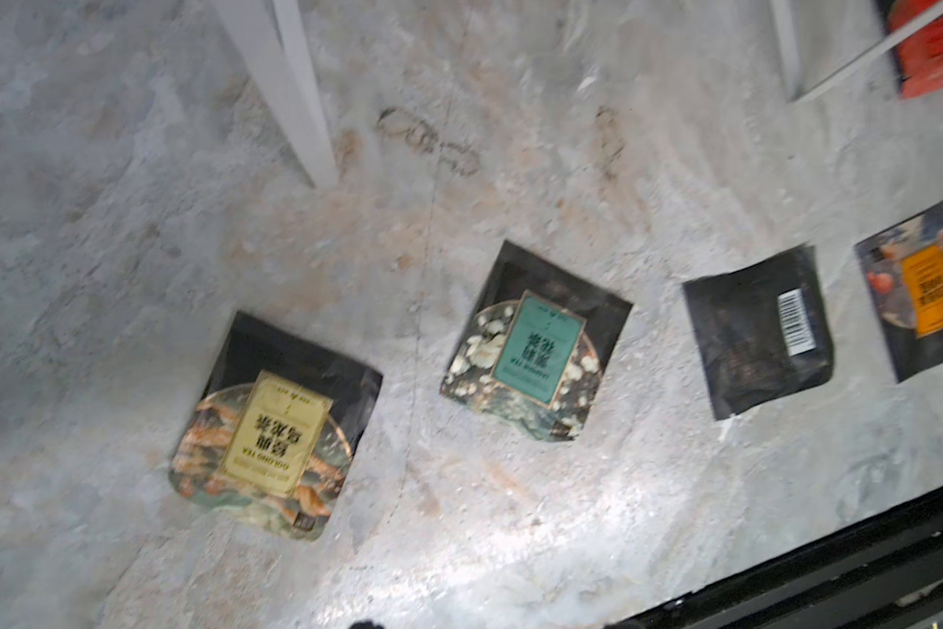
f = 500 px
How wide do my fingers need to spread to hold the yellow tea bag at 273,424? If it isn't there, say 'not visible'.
0.079 meters
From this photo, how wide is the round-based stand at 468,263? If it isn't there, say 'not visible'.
not visible
